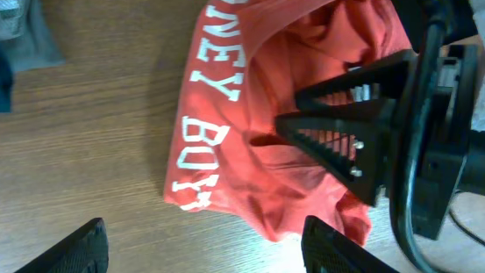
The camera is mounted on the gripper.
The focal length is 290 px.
nearest to gripper (the red cloth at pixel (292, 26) | the white lettering at pixel (203, 149)):
The white lettering.
